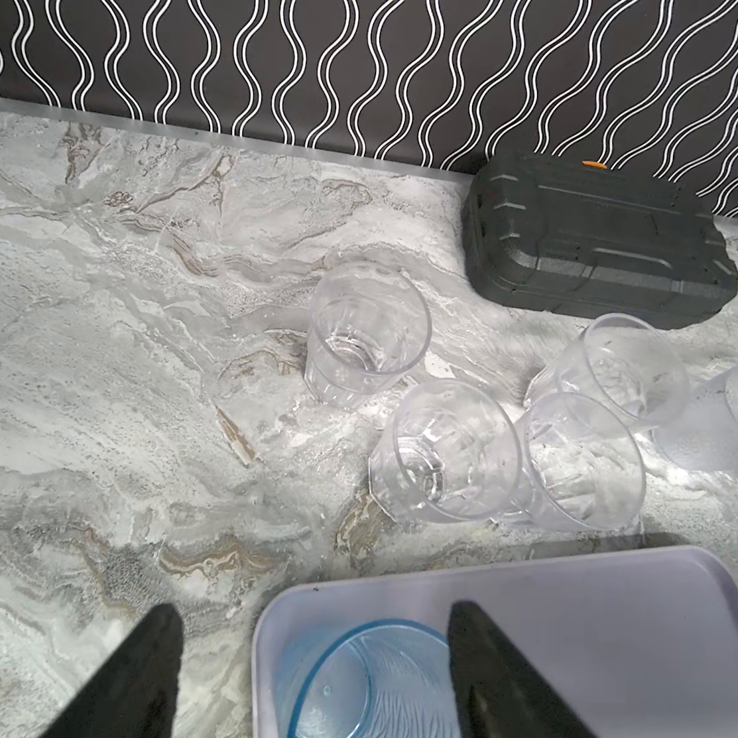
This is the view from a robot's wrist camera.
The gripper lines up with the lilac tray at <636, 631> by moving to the right.
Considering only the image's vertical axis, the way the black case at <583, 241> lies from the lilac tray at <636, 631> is up.
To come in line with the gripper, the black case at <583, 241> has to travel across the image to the left.
